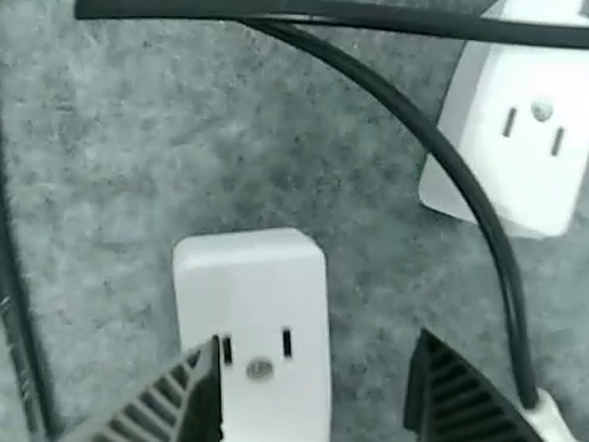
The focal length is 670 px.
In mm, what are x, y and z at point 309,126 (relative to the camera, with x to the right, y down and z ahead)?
(3, -22, 159)

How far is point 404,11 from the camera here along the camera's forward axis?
0.489ft

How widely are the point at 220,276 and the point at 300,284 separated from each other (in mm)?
17

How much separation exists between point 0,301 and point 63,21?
0.064 m

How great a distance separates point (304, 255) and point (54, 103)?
6.4cm

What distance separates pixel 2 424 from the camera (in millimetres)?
159

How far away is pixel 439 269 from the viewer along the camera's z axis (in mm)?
171

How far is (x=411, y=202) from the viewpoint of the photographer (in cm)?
16.7

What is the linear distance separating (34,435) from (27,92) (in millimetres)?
78

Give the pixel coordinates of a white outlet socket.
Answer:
(252, 344)

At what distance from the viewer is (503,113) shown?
152 millimetres

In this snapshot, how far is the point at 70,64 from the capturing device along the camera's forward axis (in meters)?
0.148

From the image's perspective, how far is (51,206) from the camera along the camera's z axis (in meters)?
0.151

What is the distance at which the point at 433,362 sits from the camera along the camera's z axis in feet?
0.383

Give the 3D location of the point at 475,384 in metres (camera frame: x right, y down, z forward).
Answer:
(0.030, 0.027, 0.111)
